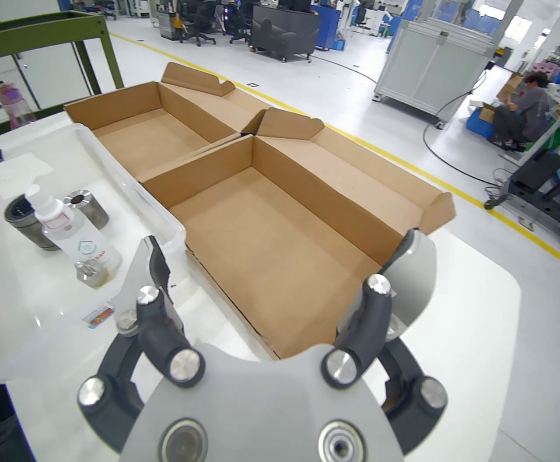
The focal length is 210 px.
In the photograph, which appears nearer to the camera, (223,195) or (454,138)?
(223,195)

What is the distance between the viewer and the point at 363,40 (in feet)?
17.102

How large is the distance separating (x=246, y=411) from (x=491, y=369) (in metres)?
0.382

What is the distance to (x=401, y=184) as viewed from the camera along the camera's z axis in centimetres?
45.4

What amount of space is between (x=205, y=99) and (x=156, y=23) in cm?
547.4

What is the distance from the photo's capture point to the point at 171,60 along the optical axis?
2.597 meters

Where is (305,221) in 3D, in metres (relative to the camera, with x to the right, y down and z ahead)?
(0.052, -0.003, 0.366)

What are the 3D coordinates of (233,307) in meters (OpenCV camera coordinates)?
(-0.049, 0.099, 0.244)

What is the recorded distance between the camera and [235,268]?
0.297 metres

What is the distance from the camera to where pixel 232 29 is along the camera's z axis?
3615 millimetres

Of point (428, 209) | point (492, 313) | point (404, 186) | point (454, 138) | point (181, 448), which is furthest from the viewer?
point (454, 138)

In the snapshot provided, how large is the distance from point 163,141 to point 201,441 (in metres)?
0.528

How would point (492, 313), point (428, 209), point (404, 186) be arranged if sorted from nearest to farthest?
point (492, 313)
point (428, 209)
point (404, 186)

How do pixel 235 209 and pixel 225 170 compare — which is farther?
pixel 225 170

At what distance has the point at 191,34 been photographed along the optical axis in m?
3.328

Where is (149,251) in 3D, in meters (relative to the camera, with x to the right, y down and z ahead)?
(-0.061, 0.014, 0.101)

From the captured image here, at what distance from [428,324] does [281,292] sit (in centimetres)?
21.1

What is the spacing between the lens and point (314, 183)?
13.66 inches

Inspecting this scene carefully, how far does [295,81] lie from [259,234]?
292.6 centimetres

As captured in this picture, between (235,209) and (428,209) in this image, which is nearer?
(235,209)

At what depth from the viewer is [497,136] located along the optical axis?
2078 millimetres

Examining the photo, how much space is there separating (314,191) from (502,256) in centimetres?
152.8

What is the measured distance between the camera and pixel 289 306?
273 millimetres
